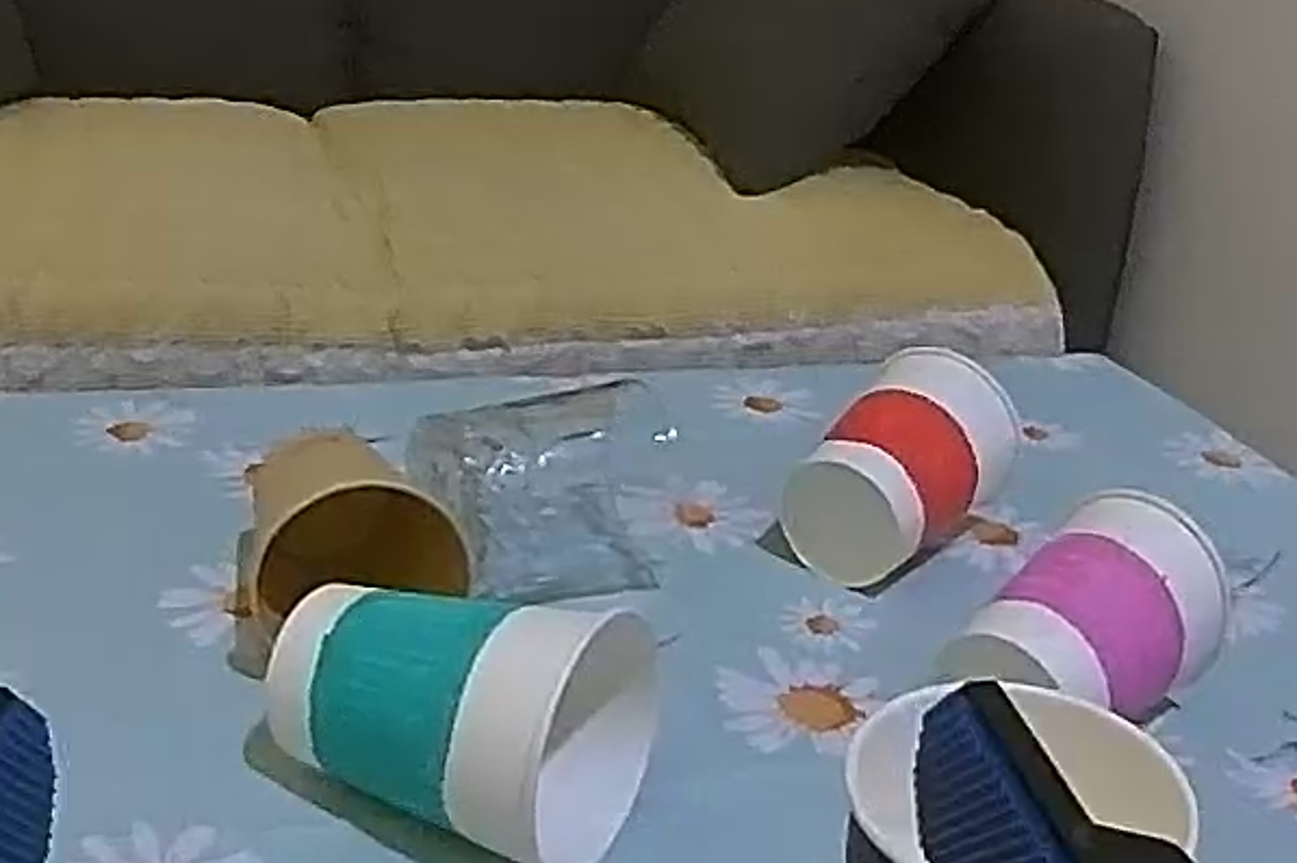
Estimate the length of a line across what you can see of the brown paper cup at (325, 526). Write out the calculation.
Real span ≈ 6.3 cm
Edges: (240, 542), (437, 505)
Span in pixels = sqrt((437 - 240)^2 + (542 - 505)^2) = 200 px
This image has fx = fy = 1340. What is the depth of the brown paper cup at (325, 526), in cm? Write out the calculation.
Depth = focal length * real span / span in pixels = 1340 * 6.3 / 200 = 42.2 cm
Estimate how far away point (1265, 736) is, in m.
0.399
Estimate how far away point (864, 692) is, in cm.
43.1
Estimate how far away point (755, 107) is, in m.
1.172
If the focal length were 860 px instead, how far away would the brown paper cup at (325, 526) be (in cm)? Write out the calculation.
Depth = focal length * real span / span in pixels = 860 * 6.3 / 200 = 27.1 cm
